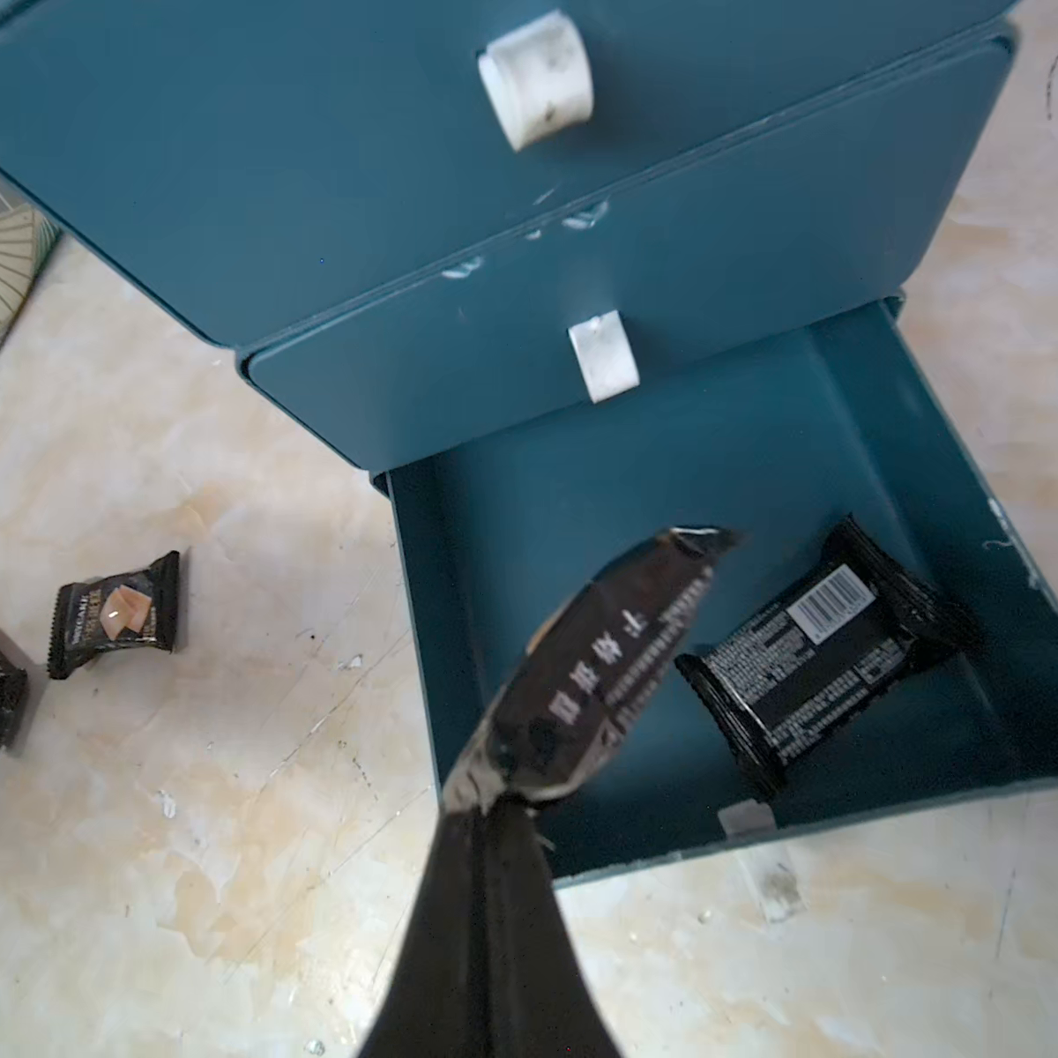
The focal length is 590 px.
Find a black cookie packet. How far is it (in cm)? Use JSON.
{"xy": [115, 611], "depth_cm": 32.9}
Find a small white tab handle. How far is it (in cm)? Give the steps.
Location: (533, 63)
Opposite edges: (490, 100), (587, 58)
Apparent size = sqrt((587 - 490)**2 + (100 - 58)**2) = 106 px
Real size ~ 1.6 cm
Depth = focal length * real size / apparent size = 590 * 1.6 / 106 = 8.9 cm
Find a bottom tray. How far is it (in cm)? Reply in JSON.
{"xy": [803, 431], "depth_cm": 25.0}
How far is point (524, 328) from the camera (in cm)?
16.6
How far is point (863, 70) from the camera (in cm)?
11.7
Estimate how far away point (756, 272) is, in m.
0.16
